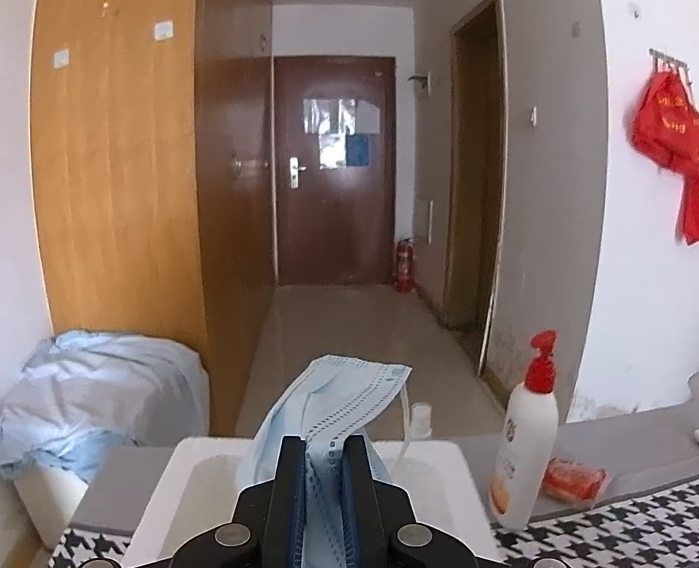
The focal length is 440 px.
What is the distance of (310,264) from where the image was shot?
387.4cm

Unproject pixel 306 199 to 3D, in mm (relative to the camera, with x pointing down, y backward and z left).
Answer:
(-725, -3729, 358)

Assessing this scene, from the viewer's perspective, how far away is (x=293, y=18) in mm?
3312

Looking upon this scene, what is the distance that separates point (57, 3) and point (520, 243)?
204.4cm

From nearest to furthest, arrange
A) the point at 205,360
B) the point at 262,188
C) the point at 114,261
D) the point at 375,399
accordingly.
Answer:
1. the point at 375,399
2. the point at 114,261
3. the point at 205,360
4. the point at 262,188

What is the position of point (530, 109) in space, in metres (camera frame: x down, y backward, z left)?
(-0.755, -1.675, -0.770)

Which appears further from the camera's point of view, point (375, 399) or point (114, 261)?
point (114, 261)

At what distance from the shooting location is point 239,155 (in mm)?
2003

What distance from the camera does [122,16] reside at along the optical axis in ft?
3.476

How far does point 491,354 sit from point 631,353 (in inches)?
33.73

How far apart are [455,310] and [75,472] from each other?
98.61 inches

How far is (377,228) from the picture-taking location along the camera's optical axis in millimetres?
3850

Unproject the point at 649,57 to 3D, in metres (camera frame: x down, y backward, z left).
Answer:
(-0.805, -1.107, -1.026)

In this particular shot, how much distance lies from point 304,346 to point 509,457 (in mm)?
2326

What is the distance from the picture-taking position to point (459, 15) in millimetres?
2349

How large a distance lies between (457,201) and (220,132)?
164.5 cm

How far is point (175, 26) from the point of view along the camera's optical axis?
1094 millimetres

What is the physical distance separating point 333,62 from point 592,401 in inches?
127.23

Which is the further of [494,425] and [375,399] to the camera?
[494,425]

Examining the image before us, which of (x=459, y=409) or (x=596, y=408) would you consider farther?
(x=459, y=409)

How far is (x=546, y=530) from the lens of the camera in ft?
1.186

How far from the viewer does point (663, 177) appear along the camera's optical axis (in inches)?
47.99

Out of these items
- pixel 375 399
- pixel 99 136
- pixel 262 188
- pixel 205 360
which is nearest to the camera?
pixel 375 399
